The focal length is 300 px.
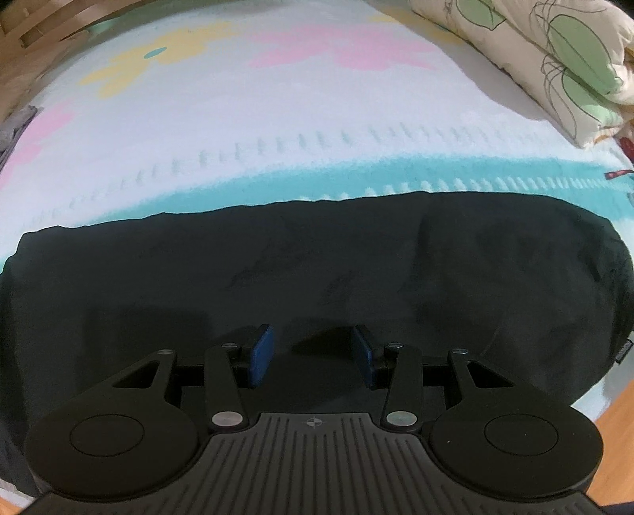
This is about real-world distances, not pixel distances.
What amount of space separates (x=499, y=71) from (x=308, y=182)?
43.3cm

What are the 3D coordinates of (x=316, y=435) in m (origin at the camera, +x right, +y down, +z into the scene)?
(0.000, 0.037, 0.057)

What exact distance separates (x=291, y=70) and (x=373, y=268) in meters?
0.28

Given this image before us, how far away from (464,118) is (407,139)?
0.10 m

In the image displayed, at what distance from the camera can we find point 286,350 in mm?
158

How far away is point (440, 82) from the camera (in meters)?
0.31

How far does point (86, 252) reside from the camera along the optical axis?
18.1cm

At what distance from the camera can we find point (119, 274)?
0.579ft

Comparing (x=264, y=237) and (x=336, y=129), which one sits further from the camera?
(x=336, y=129)

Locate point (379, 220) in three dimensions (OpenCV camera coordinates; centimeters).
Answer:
(4.1, -3.1, 19.6)

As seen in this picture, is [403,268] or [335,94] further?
[335,94]

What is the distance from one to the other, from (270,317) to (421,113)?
9.95 inches

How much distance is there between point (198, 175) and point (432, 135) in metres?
0.22

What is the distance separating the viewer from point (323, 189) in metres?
0.21

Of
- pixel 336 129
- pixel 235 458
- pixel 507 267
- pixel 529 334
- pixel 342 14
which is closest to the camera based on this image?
pixel 235 458

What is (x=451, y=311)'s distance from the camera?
6.48 inches

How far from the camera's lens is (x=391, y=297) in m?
0.17

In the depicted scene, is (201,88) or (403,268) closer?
(403,268)

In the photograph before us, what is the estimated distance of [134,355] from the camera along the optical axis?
0.501 ft

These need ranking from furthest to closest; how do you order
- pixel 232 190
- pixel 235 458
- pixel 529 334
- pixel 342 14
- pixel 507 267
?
pixel 342 14 > pixel 232 190 > pixel 507 267 > pixel 529 334 > pixel 235 458

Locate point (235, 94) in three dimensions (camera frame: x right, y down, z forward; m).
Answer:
(-0.092, -0.190, 0.282)

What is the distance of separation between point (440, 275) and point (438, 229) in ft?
0.11

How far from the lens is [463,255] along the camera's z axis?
0.593 ft
